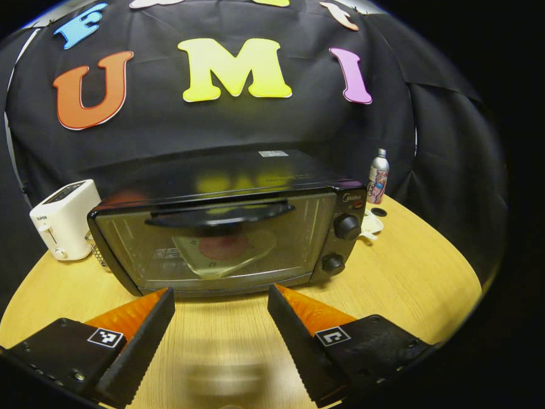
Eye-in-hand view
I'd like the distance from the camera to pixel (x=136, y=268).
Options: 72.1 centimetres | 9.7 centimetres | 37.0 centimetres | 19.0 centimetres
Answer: 19.0 centimetres
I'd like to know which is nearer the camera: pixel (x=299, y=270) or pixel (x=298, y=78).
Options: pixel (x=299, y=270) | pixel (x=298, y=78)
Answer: pixel (x=299, y=270)
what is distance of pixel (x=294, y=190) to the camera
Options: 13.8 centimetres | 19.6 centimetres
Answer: 19.6 centimetres
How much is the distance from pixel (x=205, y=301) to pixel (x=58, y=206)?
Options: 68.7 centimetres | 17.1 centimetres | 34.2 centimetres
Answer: 34.2 centimetres
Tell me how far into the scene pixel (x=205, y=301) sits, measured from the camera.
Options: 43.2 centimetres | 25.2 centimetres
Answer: 25.2 centimetres
